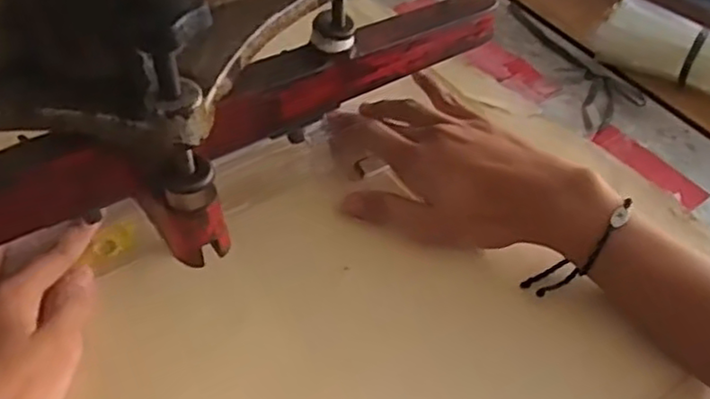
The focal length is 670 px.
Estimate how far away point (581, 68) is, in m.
0.551
